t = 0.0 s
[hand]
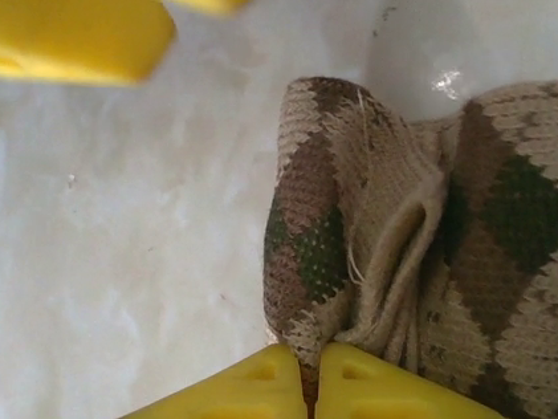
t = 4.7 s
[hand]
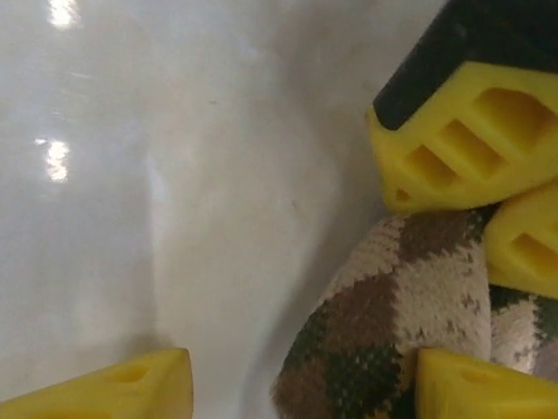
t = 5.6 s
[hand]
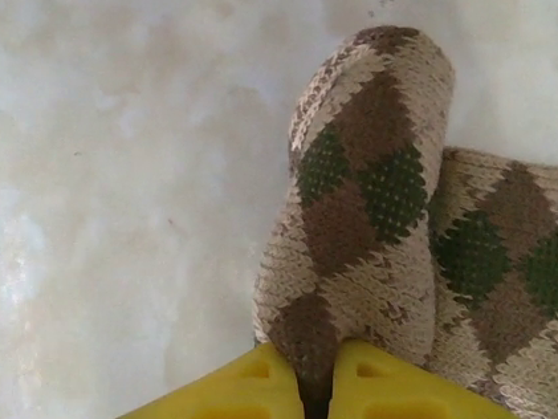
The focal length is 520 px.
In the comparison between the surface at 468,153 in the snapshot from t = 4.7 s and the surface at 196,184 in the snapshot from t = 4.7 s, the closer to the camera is the surface at 468,153 in the snapshot from t = 4.7 s.
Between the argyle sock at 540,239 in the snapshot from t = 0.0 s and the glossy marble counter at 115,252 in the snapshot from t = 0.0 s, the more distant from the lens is the glossy marble counter.
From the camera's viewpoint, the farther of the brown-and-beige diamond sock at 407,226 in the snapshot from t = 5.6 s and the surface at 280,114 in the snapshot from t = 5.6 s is the surface at 280,114 in the snapshot from t = 5.6 s.
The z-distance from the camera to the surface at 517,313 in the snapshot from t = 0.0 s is seven centimetres.
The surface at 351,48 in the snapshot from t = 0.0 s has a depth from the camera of twelve centimetres.
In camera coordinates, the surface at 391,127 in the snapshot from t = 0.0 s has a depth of nine centimetres.
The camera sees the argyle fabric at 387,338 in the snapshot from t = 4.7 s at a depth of nine centimetres.
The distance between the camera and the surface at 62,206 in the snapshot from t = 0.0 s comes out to sixteen centimetres.
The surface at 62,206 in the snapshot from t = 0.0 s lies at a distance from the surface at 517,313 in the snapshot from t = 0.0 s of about fourteen centimetres.
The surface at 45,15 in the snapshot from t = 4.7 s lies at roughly nine centimetres from the camera.
